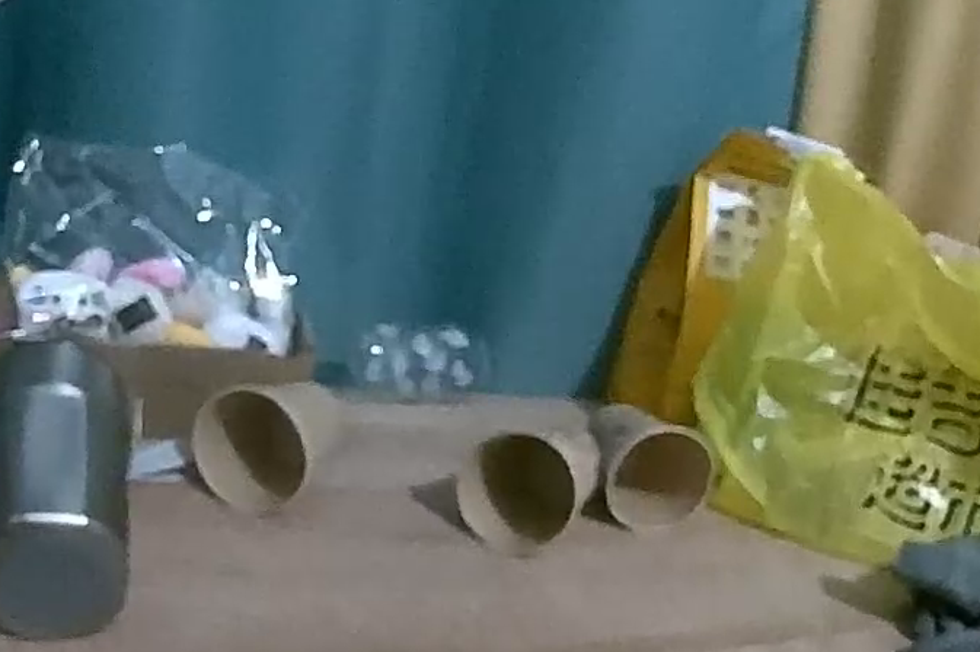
The width across the cup @ column 259, row 440 works out to 3.0 inches.
The z-distance from the camera to the cup @ column 259, row 440 is 20.7 inches.
distance from the yellow plastic bag @ column 890, row 387 to the cup @ column 259, row 440 is roughly 16.7 inches
From where the picture was taken, the yellow plastic bag @ column 890, row 387 is about 22.2 inches away.
